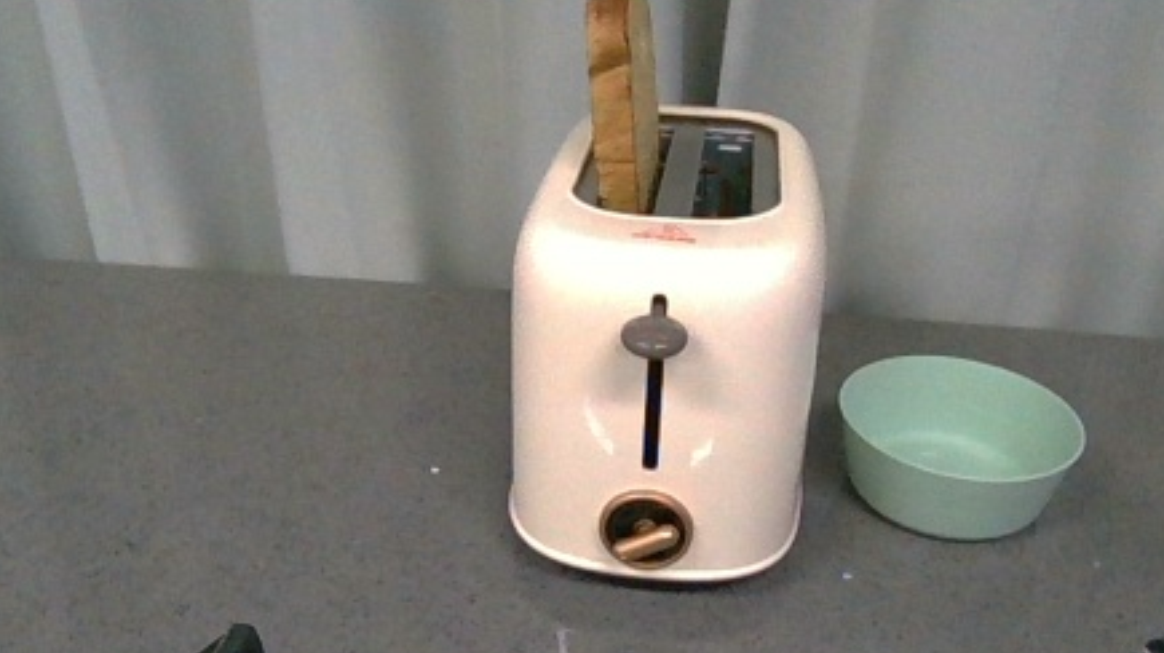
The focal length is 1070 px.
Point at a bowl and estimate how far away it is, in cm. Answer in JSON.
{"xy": [964, 445], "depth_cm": 58.7}
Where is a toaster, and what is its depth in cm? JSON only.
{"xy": [670, 392], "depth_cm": 41.6}
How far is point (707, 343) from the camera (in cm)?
40.4
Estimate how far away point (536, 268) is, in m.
0.416
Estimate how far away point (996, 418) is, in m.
0.580
